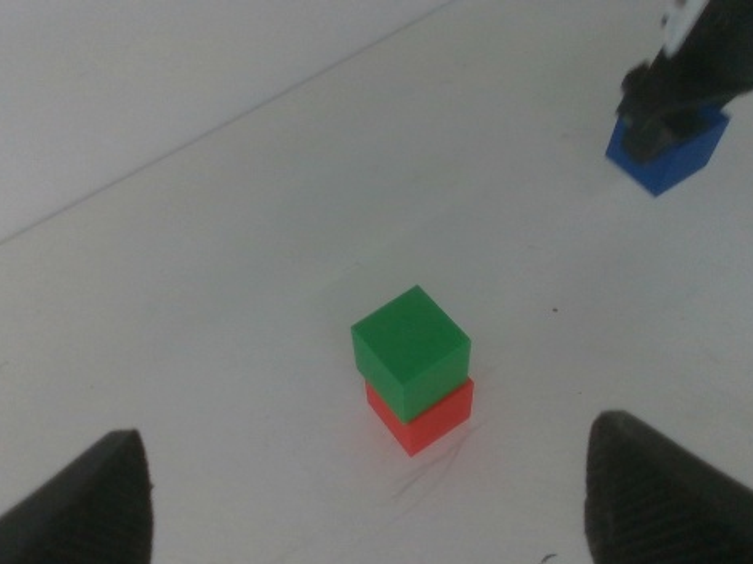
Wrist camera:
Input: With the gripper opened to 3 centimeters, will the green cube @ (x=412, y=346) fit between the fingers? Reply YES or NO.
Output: NO.
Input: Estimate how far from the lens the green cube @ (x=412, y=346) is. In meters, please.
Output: It's 0.407 meters away.
